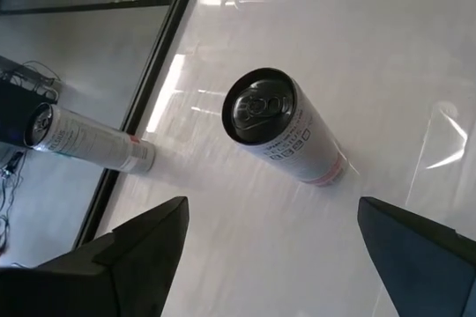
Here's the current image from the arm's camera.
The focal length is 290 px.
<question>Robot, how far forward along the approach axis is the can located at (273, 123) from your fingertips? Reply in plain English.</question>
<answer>The along-axis distance from the fingertips to the can located at (273, 123) works out to 0.079 metres.</answer>
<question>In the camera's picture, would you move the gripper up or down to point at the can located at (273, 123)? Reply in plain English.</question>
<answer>Judging by the wrist camera, the tool tip reaches alignment with the can located at (273, 123) by moving up.</answer>
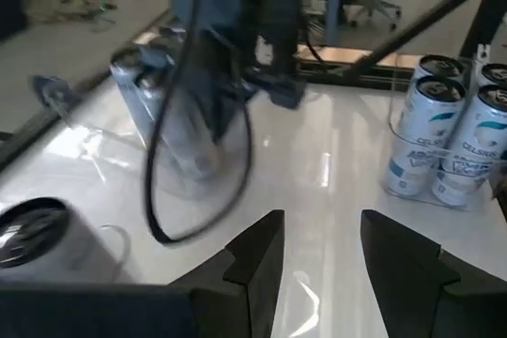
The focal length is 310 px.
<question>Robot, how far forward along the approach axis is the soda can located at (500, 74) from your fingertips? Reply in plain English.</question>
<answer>The along-axis distance from the fingertips to the soda can located at (500, 74) works out to 0.284 metres.</answer>
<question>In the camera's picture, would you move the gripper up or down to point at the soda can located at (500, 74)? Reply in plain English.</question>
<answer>Judging by the wrist camera, the tool tip reaches alignment with the soda can located at (500, 74) by moving up.</answer>
